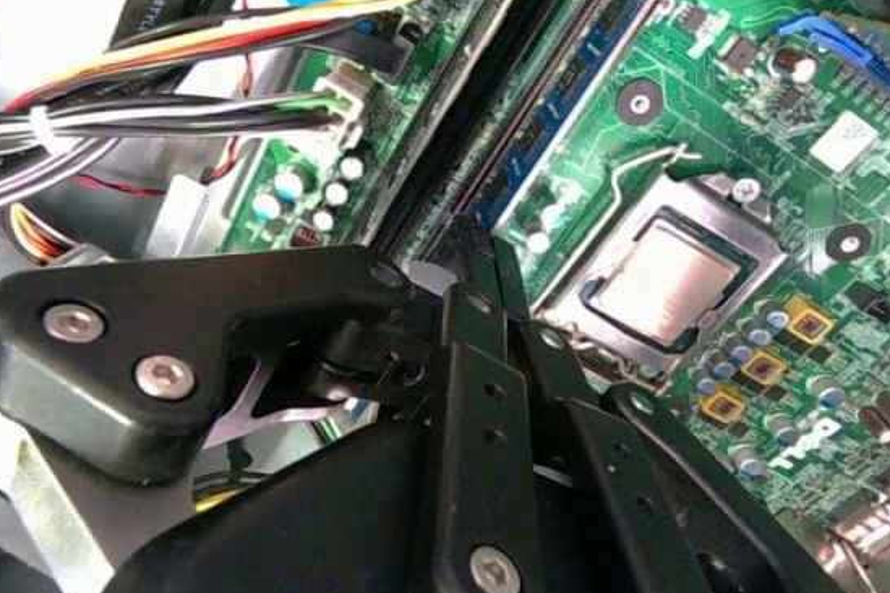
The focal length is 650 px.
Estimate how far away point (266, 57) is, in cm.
17.5
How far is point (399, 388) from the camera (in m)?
0.116
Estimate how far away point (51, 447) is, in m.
0.071
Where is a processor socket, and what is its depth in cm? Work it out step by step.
Position in the image: (686, 256)
Opposite edges: (600, 348), (733, 204)
Size in pixels = √((733 - 600)² + (348 - 204)²) = 196 px
Real size ≈ 5.6 cm
Depth = focal length · real size / size in pixels = 650 · 5.6 / 196 = 18.6 cm
